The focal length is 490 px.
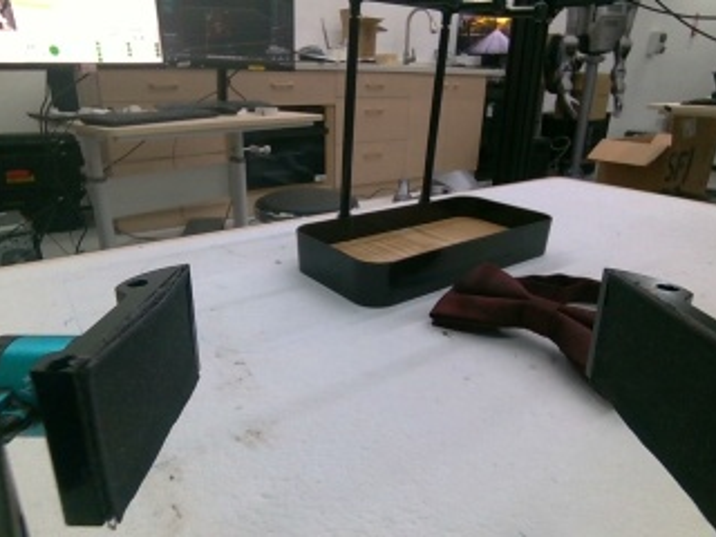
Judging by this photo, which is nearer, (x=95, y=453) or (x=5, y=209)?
(x=95, y=453)

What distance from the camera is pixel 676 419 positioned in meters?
0.075

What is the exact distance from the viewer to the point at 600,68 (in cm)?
343.4

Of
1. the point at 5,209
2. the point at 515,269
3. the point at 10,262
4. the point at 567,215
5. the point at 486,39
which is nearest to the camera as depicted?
the point at 515,269

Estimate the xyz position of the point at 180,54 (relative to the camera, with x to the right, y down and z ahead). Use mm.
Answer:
(-634, -761, 1707)

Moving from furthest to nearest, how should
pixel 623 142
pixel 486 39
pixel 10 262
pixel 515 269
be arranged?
pixel 486 39 > pixel 623 142 > pixel 10 262 > pixel 515 269

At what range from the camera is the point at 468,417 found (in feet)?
0.688

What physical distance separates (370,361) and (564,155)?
3.762m

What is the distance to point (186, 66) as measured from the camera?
1.738 metres

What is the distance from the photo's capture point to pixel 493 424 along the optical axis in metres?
0.206

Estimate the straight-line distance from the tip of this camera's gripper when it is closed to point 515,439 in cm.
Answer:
11.9

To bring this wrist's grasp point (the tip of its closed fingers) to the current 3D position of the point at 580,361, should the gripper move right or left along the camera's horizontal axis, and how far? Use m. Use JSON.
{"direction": "right", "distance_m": 0.097}

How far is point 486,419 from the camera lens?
8.22 inches

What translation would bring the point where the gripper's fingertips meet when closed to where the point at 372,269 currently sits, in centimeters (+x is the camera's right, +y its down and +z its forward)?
(0.2, -0.7, 18.2)

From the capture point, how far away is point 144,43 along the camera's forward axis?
157.3 cm

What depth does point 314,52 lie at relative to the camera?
284.4cm

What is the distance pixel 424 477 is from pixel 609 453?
2.98 inches

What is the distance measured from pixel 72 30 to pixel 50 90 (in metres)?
0.219

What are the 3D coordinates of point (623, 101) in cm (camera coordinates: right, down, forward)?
(209.3, -131.7, 387.3)

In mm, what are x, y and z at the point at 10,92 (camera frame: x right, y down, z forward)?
(-1847, -932, 2509)

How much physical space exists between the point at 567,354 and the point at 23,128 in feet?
10.304

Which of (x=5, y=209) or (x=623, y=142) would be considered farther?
(x=5, y=209)

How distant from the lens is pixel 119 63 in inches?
60.32

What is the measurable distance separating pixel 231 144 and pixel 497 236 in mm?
1798

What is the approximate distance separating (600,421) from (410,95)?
3.224 meters

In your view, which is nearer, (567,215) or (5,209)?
(567,215)

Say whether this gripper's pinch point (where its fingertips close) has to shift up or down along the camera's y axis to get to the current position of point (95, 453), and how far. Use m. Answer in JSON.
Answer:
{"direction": "down", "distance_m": 0.016}
